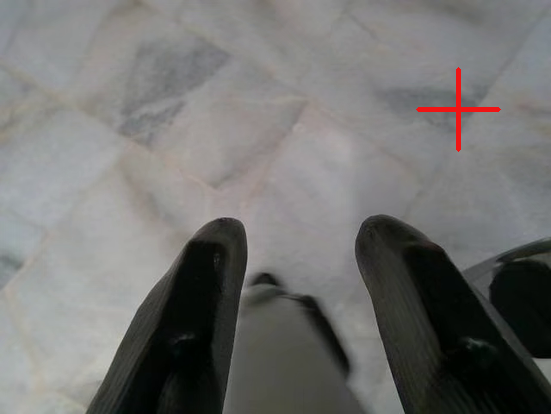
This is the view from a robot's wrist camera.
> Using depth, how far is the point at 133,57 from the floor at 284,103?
About 322 mm
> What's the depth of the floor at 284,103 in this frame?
About 689 mm
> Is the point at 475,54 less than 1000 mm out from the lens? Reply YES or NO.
YES
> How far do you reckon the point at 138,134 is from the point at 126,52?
About 177 mm
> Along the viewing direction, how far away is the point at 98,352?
About 649 mm
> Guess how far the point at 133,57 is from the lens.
About 705 mm
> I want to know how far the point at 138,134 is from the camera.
About 685 mm
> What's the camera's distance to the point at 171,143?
About 683 mm
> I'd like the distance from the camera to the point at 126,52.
About 707 mm
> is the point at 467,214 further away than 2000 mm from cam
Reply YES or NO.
NO
